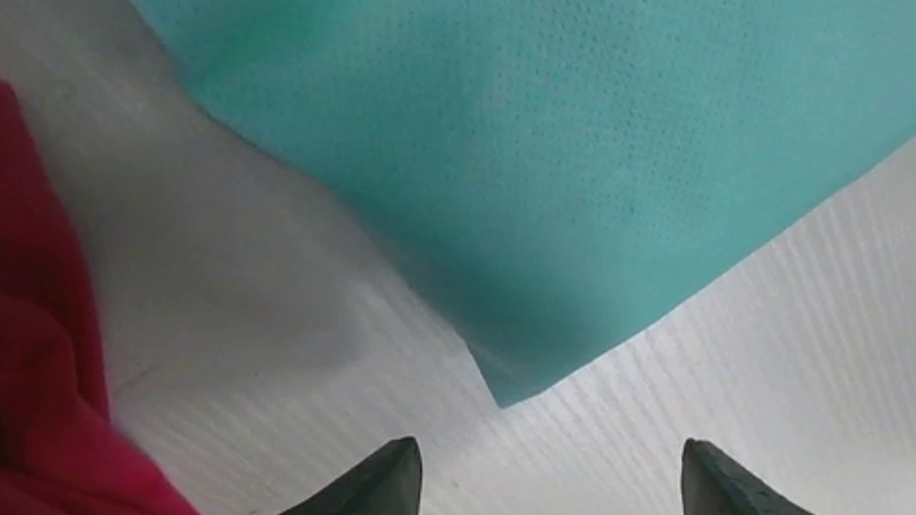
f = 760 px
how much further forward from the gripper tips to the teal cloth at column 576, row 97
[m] 0.025 meters
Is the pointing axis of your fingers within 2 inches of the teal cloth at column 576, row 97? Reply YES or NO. NO
